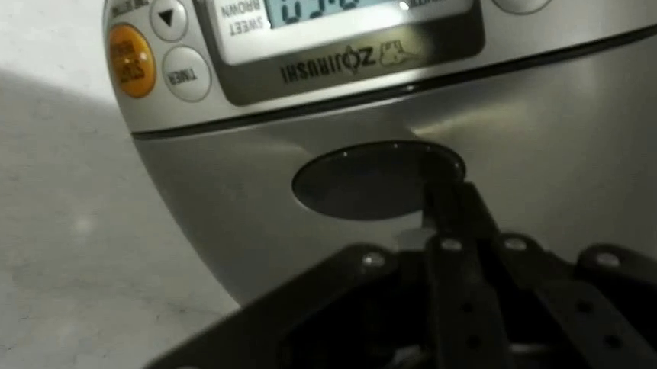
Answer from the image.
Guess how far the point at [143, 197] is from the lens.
It's roughly 545 millimetres from the lens.
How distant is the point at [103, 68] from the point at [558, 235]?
Just about 348 millimetres.
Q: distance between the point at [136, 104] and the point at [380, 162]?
My estimate is 89 millimetres.
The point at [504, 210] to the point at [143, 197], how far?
About 426 millimetres, straight-line.
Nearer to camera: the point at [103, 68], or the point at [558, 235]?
The closer one is the point at [558, 235].
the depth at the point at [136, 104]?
That's 199 millimetres.
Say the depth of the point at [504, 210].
About 191 millimetres from the camera.
